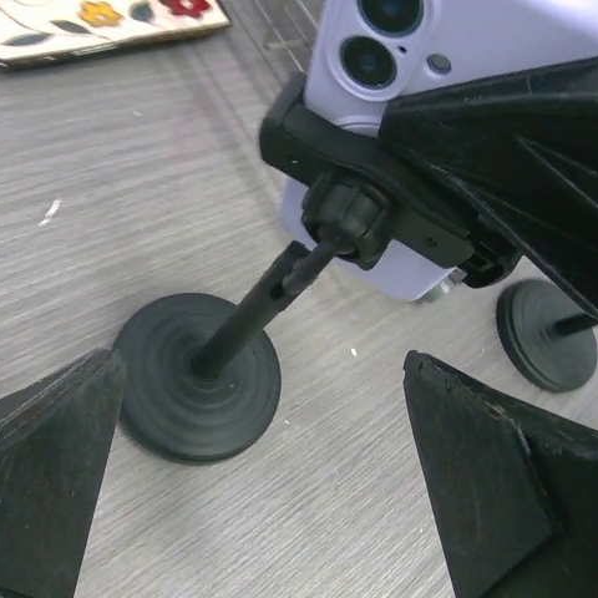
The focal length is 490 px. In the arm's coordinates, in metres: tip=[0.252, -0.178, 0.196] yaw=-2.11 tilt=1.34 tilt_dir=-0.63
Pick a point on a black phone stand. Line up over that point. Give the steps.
Black phone stand: pixel (201, 393)
Going straight down, the gripper lands at: (165, 446)
Offset right in the image ≈ 0.018 m
Offset up in the image ≈ 0.032 m
Image right, in the arm's axes = (cos(yaw), sin(yaw)) = (cos(-2.11), sin(-2.11)) = (-0.513, -0.858)
Image up, in the arm's axes = (-sin(yaw), cos(yaw)) = (0.858, -0.513)
Move = offset right × image right + offset up × image up = 0.018 × (-0.513, -0.858) + 0.032 × (0.858, -0.513) = (0.018, -0.032) m
Target = tip + move = (0.252, -0.178) + (0.018, -0.032) = (0.270, -0.210) m
Length of the move = √(0.018² + (-0.032)²) = 0.037 m
Lined up before the move (within 0.02 m)? 0.037 ≥ 0.02, so no
